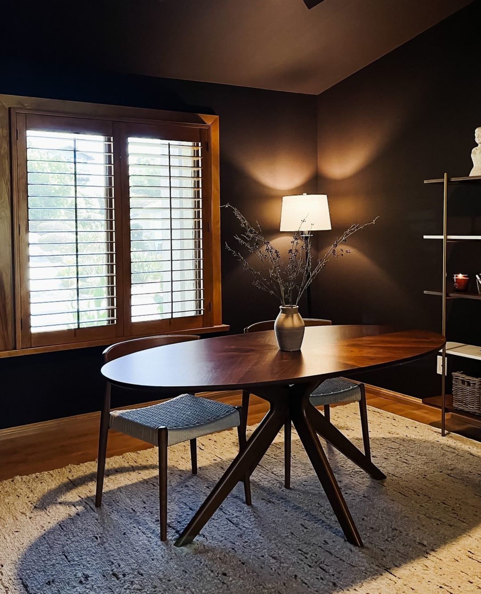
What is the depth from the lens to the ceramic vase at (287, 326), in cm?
274.0
